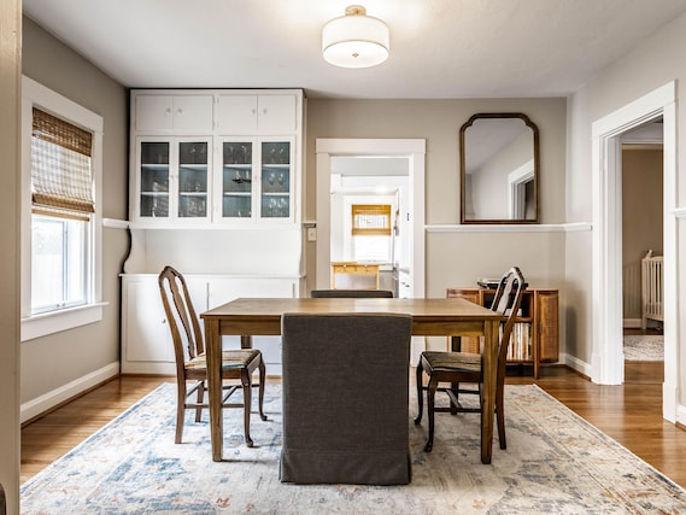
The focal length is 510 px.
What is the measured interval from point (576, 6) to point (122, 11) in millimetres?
2566

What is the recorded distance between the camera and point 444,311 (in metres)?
2.53

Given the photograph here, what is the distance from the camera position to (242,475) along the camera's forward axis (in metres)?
2.27

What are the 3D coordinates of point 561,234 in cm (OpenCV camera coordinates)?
(197, -21, 459)

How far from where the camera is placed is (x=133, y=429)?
9.33 ft

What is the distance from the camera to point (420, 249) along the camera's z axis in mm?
4623

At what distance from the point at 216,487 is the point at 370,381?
0.80m

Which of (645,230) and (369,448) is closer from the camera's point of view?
(369,448)

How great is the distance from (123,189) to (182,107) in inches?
33.6

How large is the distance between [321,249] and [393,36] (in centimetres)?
198

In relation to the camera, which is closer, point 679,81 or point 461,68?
point 679,81

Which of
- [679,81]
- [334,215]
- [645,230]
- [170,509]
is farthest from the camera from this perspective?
[334,215]

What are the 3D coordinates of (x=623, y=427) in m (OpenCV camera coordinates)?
(1.62, 0.98, 2.92)

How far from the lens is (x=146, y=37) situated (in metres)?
3.29

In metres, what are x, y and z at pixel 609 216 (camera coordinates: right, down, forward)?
(2.05, -0.32, 3.89)

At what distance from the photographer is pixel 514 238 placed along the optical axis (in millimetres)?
4600

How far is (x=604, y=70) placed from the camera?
3837 mm

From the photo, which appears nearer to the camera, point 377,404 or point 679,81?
point 377,404

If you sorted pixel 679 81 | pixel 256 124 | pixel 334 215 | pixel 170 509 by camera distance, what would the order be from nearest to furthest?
pixel 170 509 → pixel 679 81 → pixel 256 124 → pixel 334 215

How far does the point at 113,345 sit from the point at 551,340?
357 centimetres

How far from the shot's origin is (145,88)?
434cm

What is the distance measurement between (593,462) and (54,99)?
372 cm

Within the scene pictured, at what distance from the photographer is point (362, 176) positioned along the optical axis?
25.9 feet
